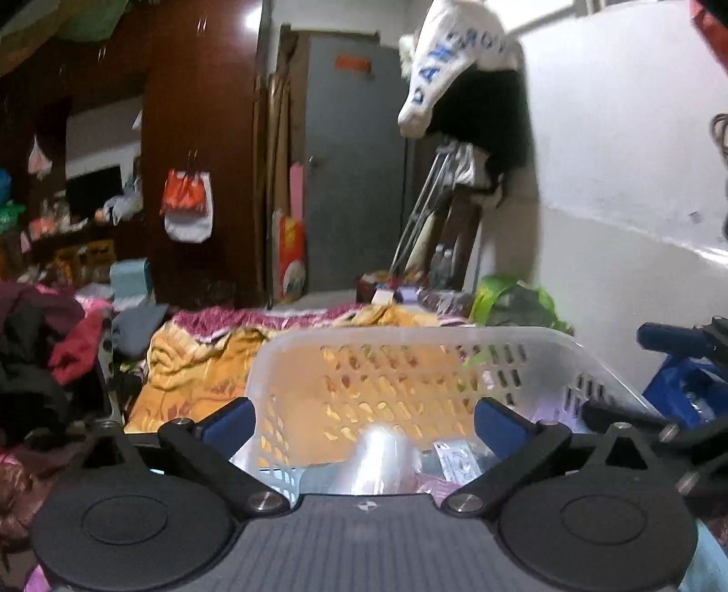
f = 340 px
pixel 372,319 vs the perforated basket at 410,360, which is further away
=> pixel 372,319
